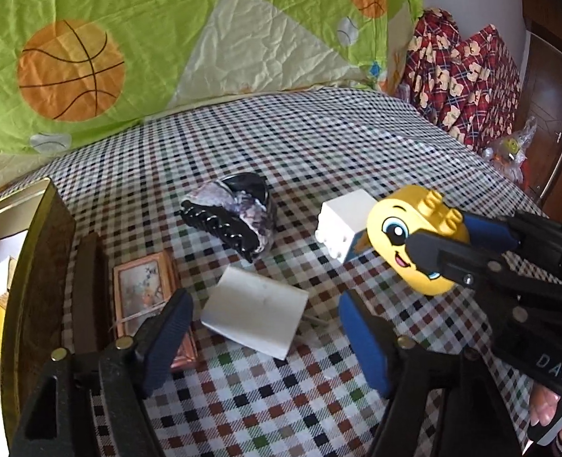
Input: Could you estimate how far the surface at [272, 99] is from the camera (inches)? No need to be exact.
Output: 15 inches
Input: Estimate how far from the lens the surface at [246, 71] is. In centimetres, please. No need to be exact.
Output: 33 centimetres
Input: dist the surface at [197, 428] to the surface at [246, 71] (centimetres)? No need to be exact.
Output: 43 centimetres
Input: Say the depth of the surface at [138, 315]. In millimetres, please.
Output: 109 millimetres
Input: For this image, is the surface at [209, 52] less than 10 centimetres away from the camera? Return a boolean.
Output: False
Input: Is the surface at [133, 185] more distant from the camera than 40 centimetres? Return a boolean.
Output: False
